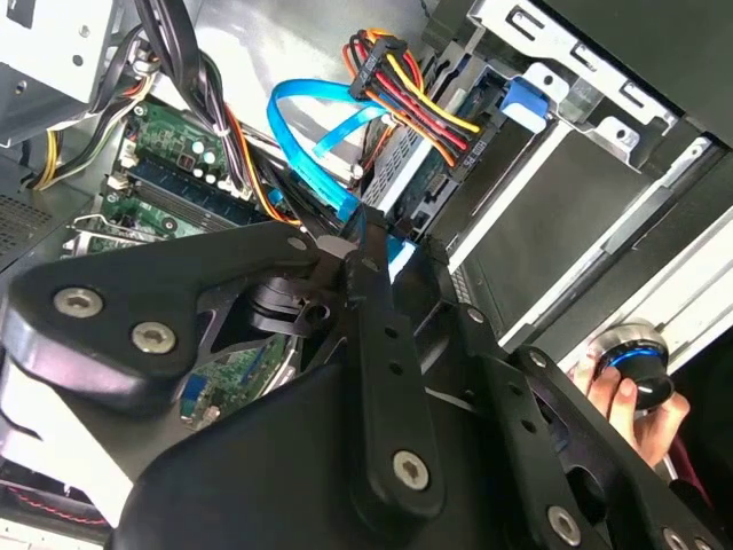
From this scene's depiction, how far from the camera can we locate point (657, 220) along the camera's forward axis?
0.170 m

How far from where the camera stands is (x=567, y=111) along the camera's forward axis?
16.8 cm

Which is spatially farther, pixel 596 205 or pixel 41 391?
pixel 596 205

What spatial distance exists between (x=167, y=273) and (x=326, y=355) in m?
0.038

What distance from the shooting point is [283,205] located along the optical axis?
301 mm

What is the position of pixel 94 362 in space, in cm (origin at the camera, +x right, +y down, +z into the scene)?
(-3.6, 1.2, 6.1)

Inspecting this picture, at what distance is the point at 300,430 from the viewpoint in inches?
2.72

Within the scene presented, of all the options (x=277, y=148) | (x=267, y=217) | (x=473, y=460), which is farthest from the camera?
(x=267, y=217)

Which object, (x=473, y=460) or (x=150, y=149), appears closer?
(x=473, y=460)

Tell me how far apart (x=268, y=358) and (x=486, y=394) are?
0.303 m

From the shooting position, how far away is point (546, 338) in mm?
201

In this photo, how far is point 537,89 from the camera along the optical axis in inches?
6.36

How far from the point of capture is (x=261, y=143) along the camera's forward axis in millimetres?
275

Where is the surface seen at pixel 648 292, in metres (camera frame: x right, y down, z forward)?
(0.256, 0.018, 0.405)

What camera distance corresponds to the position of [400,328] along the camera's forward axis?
3.69 inches

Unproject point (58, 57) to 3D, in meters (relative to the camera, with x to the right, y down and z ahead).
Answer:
(-0.103, -0.072, 0.151)

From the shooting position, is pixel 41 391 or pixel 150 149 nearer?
pixel 41 391

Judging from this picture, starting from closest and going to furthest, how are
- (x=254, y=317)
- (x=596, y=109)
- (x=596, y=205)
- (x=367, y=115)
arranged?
(x=254, y=317)
(x=596, y=109)
(x=596, y=205)
(x=367, y=115)

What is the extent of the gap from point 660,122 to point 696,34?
29 millimetres

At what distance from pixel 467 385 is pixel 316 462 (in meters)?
0.044

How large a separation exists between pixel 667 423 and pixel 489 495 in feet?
1.483

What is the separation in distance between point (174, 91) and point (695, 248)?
0.426 meters

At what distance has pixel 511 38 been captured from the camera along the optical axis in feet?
0.466
